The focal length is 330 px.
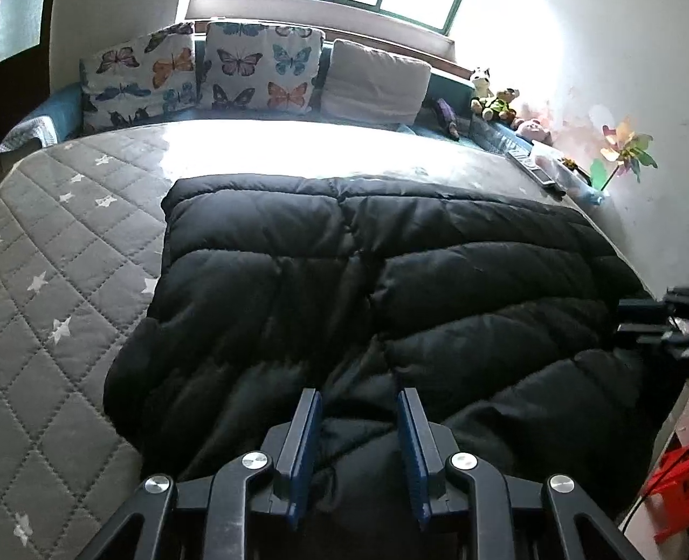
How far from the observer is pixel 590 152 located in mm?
1693

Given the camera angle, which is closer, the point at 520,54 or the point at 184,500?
the point at 184,500

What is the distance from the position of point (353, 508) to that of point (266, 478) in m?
0.066

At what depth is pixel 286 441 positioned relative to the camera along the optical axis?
82mm

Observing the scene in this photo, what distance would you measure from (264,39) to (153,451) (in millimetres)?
2058

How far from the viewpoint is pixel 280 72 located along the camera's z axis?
5.477ft

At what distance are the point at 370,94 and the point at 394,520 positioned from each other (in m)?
2.333

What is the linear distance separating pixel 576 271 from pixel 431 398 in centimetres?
18.4

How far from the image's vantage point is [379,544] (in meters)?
0.099

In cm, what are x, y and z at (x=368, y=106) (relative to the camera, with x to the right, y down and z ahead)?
(15.2, -118.6, 203.1)

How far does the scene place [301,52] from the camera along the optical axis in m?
1.650

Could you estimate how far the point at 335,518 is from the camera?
0.350ft

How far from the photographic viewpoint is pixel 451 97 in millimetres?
2378

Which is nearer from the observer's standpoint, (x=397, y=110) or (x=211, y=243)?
(x=211, y=243)

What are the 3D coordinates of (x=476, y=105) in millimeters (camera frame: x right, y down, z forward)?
(1121, -1552, 2437)

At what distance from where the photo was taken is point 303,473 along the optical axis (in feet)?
0.243

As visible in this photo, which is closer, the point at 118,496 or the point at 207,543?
the point at 207,543

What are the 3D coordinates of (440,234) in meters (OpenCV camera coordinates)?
(0.067, -0.033, 0.225)

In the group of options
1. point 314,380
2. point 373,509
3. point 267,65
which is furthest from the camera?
point 267,65

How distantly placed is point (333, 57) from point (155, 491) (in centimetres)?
228.4

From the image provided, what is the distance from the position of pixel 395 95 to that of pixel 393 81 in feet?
0.366

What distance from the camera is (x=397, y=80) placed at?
2.010m

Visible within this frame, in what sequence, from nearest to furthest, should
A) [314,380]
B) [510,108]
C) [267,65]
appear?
[314,380], [267,65], [510,108]
